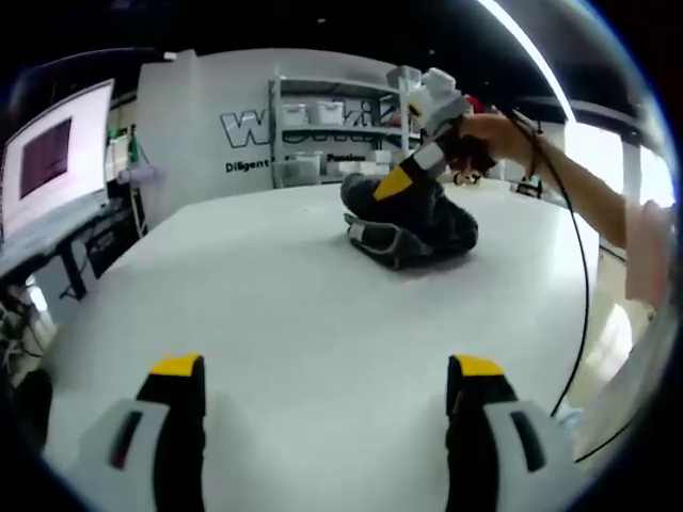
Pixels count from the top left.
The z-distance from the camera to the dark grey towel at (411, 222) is 25.8 cm.
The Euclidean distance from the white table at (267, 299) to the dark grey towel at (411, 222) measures 18.7 cm.
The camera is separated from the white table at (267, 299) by 21.8 cm.
